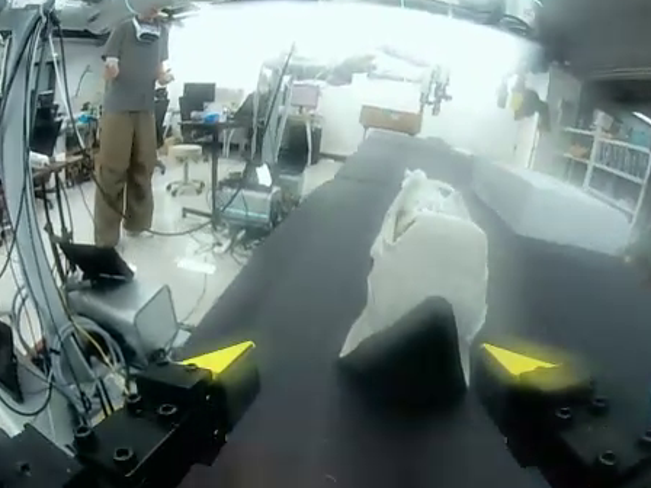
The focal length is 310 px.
The spot at pixel (531, 304) sits 27.9 cm from the camera.
Going straight from the spot at pixel (490, 128) to the spot at pixel (483, 484) covers 501.1 cm.
The distance of the spot at pixel (531, 304) from the spot at pixel (464, 177) is about 77.5 cm.
For the spot at pixel (470, 432) versus the spot at pixel (490, 128), the deeper object is the spot at pixel (490, 128).
The spot at pixel (464, 177) appears at a camera distance of 95.3 cm.
Comparing the spot at pixel (289, 185) and the spot at pixel (504, 21), the more distant object is the spot at pixel (289, 185).
Taking depth into account, the spot at pixel (470, 432) and the spot at pixel (504, 21) are 77.5 cm apart.
